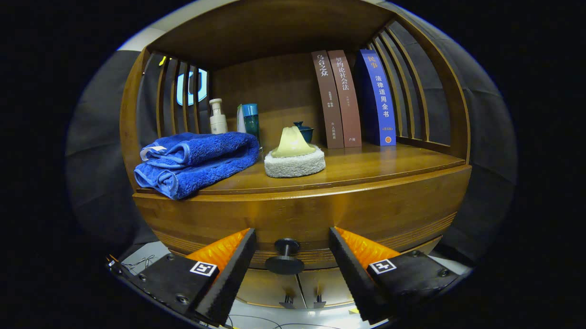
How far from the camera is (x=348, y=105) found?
0.936ft

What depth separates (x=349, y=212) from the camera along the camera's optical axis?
0.131 m

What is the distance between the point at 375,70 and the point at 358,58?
0.063 meters

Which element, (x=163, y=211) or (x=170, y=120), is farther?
(x=170, y=120)

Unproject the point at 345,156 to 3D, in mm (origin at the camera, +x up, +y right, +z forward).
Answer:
(15, 83, 237)

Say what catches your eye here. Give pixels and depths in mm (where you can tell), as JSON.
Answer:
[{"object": "teal container", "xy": [250, 120], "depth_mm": 345}, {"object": "plush folded blue towel", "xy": [194, 160], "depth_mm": 152}, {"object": "dark lidded cup", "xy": [305, 130]}, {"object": "white pump bottle", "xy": [217, 117], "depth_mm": 347}, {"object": "drawer knob", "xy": [284, 258]}, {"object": "countertop", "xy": [380, 164], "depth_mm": 168}]

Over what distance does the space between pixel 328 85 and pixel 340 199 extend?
0.269 meters

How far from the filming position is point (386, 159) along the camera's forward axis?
0.186 meters

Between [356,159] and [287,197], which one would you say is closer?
[287,197]

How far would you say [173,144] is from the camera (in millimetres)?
211

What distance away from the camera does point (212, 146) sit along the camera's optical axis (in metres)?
0.173

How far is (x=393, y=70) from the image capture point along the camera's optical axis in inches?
9.66

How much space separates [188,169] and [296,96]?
39.3 cm

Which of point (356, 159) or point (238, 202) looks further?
point (356, 159)

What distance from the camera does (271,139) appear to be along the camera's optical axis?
0.473m

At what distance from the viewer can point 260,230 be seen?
0.460 feet

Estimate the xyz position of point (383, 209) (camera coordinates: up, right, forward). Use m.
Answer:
(-0.050, 0.088, 0.129)

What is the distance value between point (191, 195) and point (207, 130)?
355 millimetres
